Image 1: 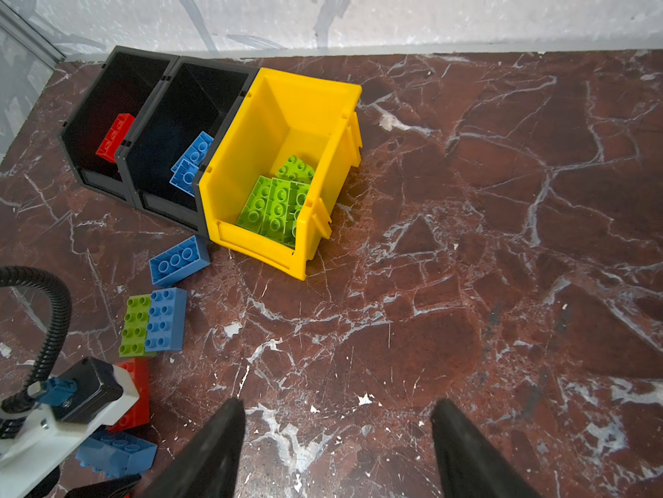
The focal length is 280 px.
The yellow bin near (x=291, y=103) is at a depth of 322 mm.
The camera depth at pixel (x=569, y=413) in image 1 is 225 mm.
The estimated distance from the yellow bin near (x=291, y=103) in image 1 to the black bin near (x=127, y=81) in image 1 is 269 mm.
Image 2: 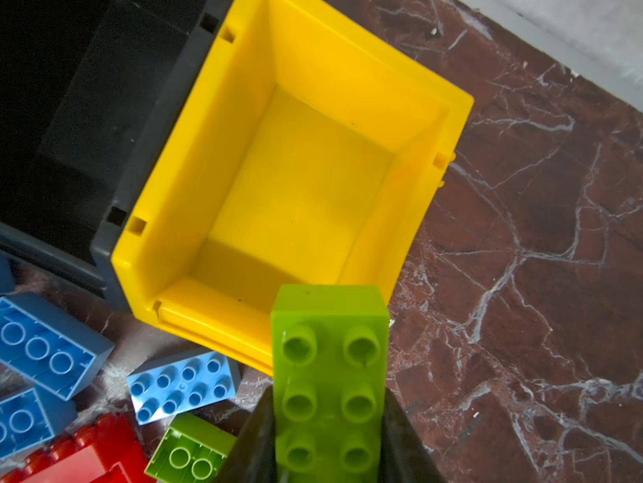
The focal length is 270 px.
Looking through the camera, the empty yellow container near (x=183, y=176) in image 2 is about 126 mm away.
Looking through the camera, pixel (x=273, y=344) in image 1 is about 297 mm away.
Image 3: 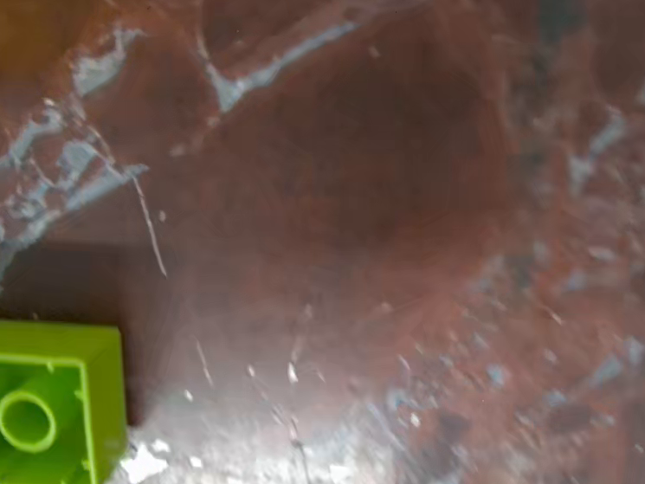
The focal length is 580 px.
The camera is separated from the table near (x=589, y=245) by 132 mm.
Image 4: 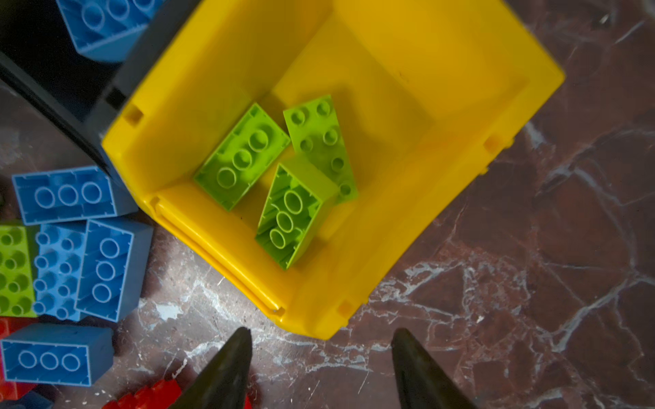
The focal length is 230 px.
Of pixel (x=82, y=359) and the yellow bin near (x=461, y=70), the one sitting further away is pixel (x=82, y=359).
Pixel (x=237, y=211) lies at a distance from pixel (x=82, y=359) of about 157 mm.
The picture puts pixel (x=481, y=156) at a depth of 93 mm.
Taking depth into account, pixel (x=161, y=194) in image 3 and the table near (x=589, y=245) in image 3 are 97 mm apart.
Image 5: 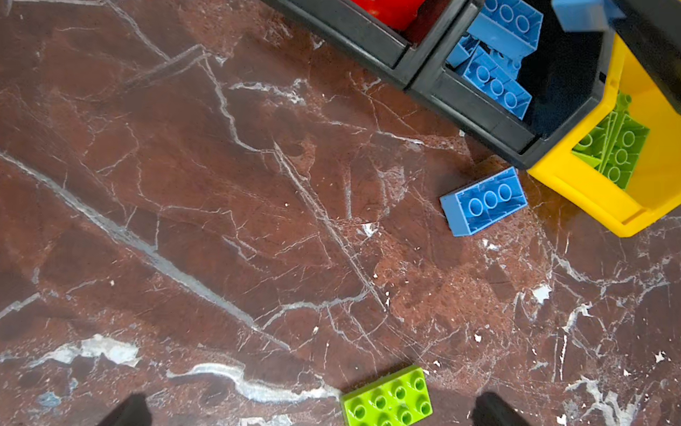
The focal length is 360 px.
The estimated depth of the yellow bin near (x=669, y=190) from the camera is 323 mm.
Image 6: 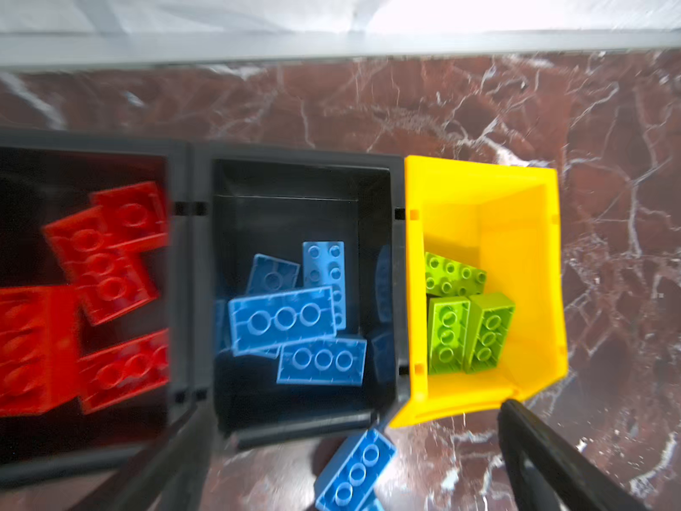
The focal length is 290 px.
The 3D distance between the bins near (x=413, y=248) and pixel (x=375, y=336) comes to 74 mm.
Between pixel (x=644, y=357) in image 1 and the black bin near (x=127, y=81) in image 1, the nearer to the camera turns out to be pixel (x=644, y=357) in image 1.
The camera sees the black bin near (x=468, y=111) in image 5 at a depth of 281 mm.
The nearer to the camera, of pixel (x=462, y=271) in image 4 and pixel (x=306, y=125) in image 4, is pixel (x=306, y=125) in image 4.
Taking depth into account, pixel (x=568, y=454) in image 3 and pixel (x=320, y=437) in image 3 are 62 mm apart.
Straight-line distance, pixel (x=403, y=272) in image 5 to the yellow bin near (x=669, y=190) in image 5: 234 mm.
